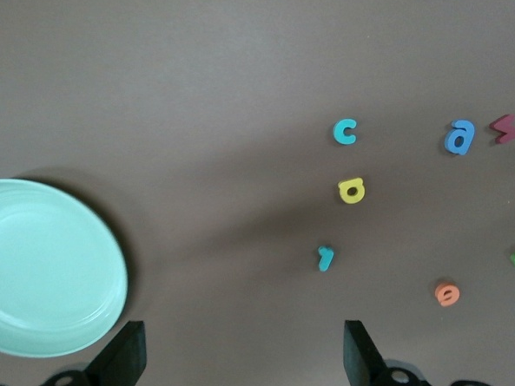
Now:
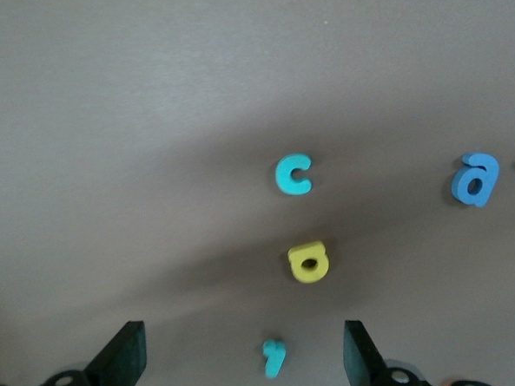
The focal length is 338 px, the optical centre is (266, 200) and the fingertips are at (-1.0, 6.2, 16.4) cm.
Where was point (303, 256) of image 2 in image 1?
[348, 185]
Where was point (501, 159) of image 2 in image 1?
[476, 124]
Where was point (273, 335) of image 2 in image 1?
[325, 242]
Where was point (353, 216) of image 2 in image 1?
[382, 159]
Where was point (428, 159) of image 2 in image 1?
[429, 123]
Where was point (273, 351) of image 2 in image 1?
[325, 252]
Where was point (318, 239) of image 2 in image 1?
[358, 175]
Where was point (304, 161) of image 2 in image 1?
[352, 123]
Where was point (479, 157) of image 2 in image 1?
[462, 122]
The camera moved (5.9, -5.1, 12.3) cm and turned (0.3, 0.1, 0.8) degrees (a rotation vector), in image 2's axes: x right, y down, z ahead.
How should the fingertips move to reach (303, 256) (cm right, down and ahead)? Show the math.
Match in image 1: (348, 185)
Lens distortion: small
Corrected for the turn = (348, 185) rotated by (-0.3, -0.1, -0.8) degrees = (347, 186)
Disparity in y = 186 - 256 = -70 px
Pixels from centre = 186 - 200 = -14 px
Depth = (focal length * move down - pixels from centre * move ahead) / disparity = (338 * (-5.1) - (-14) * 12.3) / (-70) = (-1723.8 - (-172.2)) / (-70) = -1551.6 / (-70) = 22.2 cm
Right of the camera = (x - centre x) * depth / focal length = (303 - 266) * 22.2 / 338 = 2.4 cm
Down from the camera = (y - centre y) * depth / focal length = (256 - 200) * 22.2 / 338 = 3.7 cm
From the fingertips = (right, down, depth) - fingertips = (2.4, 3.7, 22.2) - (-1.0, 6.2, 16.4) = (3.4, -2.5, 5.8) cm
Between the fingers? no
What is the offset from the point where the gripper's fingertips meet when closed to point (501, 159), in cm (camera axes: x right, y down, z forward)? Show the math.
Match in image 1: (476, 124)
Lens distortion: small
Corrected for the turn = (476, 124) rotated by (-0.3, -0.1, -0.8) degrees = (474, 123)
Disparity in y = 123 - 159 = -36 px
Pixels from centre = 123 - 200 = -77 px
Depth = (focal length * move down - pixels from centre * move ahead) / disparity = (338 * (-5.1) - (-77) * 12.3) / (-36) = (-1723.8 - (-947.1)) / (-36) = -776.7 / (-36) = 21.6 cm
Right of the camera ~ 15.2 cm
Down from the camera ~ -2.7 cm
From the fingertips = (right, down, depth) - fingertips = (15.2, -2.7, 21.6) - (-1.0, 6.2, 16.4) = (16.2, -8.9, 5.2) cm
Between the fingers? no
